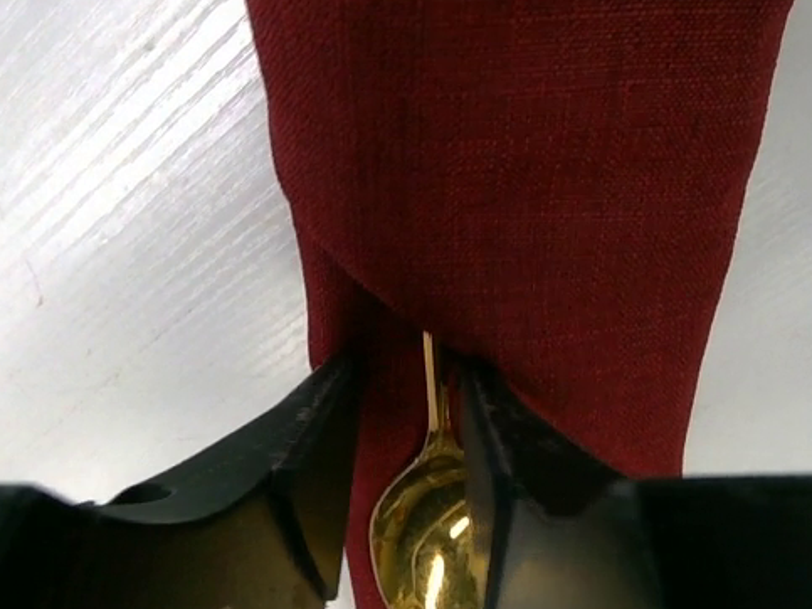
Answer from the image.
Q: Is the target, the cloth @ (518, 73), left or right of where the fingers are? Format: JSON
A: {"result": "right"}
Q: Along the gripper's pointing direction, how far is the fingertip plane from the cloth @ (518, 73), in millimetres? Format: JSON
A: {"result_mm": 24}
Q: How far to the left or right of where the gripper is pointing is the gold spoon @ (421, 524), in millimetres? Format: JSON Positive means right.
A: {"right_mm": 2}
